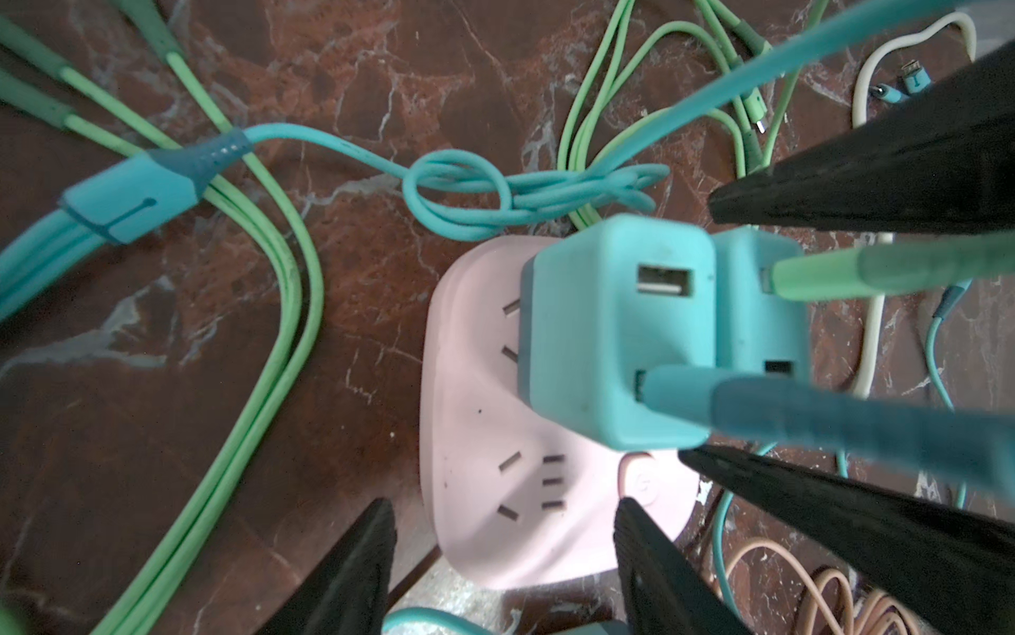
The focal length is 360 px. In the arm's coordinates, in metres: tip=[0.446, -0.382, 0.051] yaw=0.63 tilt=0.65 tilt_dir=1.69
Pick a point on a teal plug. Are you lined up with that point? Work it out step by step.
Teal plug: at (618, 289)
Spot straight below the gripper: (493, 512)
Gap right in the image ~ 0.007 m
Gap up in the image ~ 0.052 m
Image right, in the arm's axes = (cos(yaw), sin(yaw)) = (cos(0.63), sin(0.63)) = (0.808, 0.589)
Image up, in the arm's axes = (-sin(yaw), cos(yaw)) = (-0.589, 0.808)
Move = gap right * image right + gap up * image up = 0.007 * (0.808, 0.589) + 0.052 * (-0.589, 0.808) = (-0.025, 0.046) m
Target = tip + move = (0.446, -0.382) + (-0.025, 0.046) = (0.421, -0.336) m
Length of the move = sqrt((-0.025)**2 + 0.046**2) = 0.052 m
Lined up (within 0.02 m)? 0.052 >= 0.02, so no
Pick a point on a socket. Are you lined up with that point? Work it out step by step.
Socket: at (523, 486)
Spot straight below the gripper: (493, 512)
Gap right in the image ~ 0.010 m
Gap up in the image ~ 0.005 m
Image right, in the arm's axes = (cos(yaw), sin(yaw)) = (cos(0.63), sin(0.63)) = (0.808, 0.589)
Image up, in the arm's axes = (-sin(yaw), cos(yaw)) = (-0.589, 0.808)
Move = gap right * image right + gap up * image up = 0.010 * (0.808, 0.589) + 0.005 * (-0.589, 0.808) = (0.005, 0.010) m
Target = tip + move = (0.446, -0.382) + (0.005, 0.010) = (0.451, -0.372) m
Length of the move = sqrt(0.005**2 + 0.010**2) = 0.011 m
Lined up (within 0.02 m)? 0.011 < 0.02, so yes
